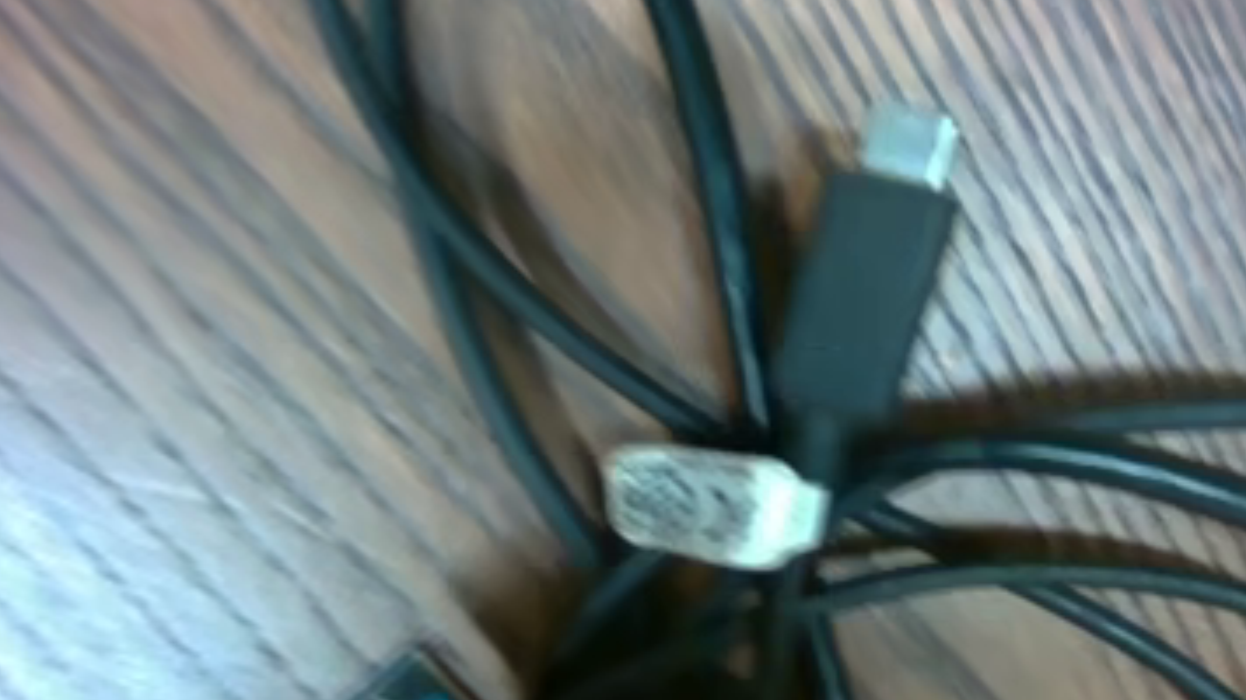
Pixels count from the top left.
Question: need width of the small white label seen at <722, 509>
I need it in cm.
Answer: 1.1 cm

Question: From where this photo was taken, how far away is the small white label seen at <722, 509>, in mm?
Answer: 113 mm

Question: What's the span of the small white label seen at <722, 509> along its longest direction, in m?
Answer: 0.023 m

